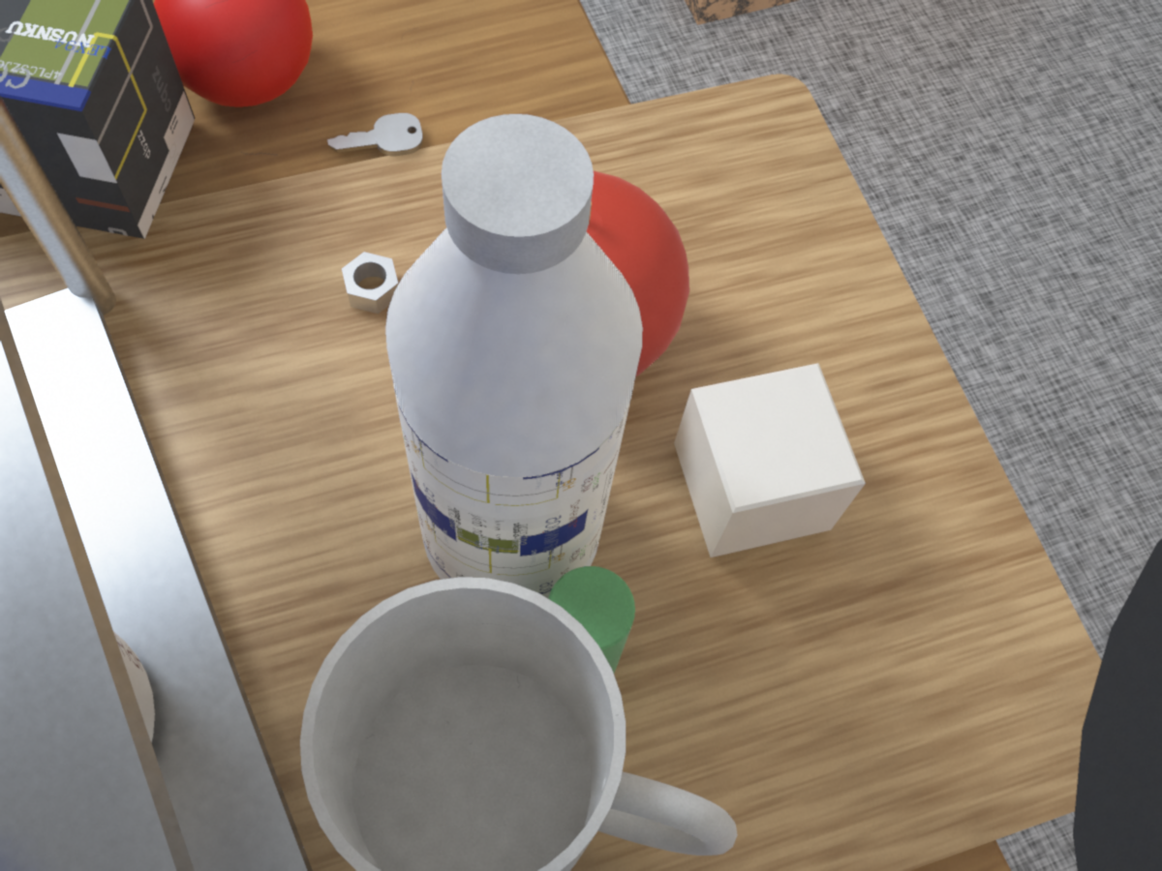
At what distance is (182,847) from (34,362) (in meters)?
0.263

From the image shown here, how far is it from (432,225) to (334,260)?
0.041 metres

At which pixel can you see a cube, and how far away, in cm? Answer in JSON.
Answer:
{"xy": [766, 459], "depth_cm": 36.9}

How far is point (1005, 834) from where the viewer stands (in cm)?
36.8

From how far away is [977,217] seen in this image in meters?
1.628

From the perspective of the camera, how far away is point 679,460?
1.369 feet

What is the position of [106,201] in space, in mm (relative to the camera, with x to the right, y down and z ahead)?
(-177, -87, 424)

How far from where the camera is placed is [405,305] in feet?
0.871

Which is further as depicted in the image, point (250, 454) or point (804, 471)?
point (250, 454)

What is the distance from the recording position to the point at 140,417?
409 mm

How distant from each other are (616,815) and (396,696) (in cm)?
8.3

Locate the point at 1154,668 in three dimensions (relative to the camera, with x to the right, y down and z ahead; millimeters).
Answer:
(57, 23, 114)

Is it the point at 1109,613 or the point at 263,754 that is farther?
the point at 1109,613

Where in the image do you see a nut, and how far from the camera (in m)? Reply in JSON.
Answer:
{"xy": [366, 270], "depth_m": 0.438}

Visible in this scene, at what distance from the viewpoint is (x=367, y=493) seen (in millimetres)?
404

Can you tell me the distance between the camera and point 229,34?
0.431m

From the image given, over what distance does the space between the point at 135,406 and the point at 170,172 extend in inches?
4.25

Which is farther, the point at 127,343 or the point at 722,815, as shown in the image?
the point at 127,343

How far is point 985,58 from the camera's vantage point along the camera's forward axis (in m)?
1.760
